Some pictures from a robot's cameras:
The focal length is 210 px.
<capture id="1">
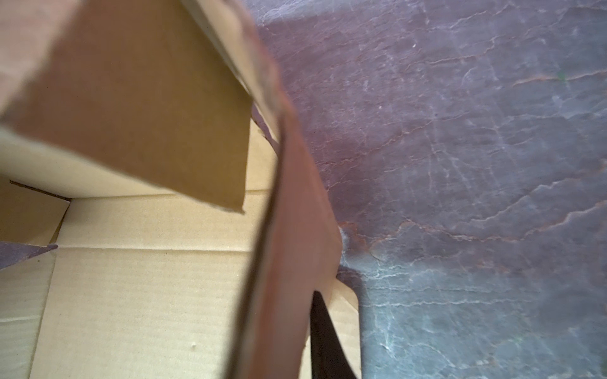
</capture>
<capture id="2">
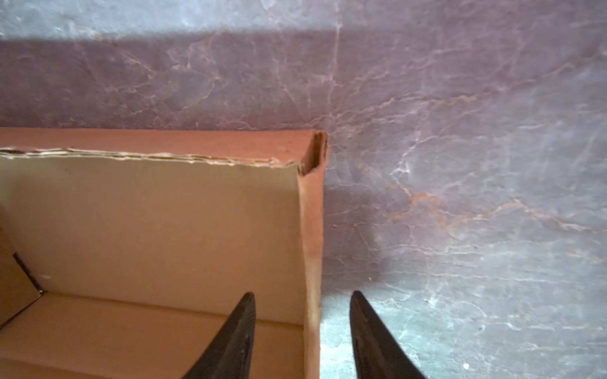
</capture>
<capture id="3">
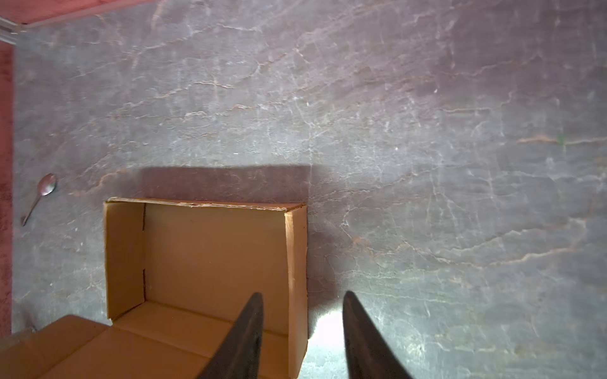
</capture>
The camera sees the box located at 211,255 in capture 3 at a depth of 30.2 cm.
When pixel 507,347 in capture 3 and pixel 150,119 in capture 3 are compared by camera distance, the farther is pixel 150,119 in capture 3.
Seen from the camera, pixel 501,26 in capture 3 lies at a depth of 19.3 cm.
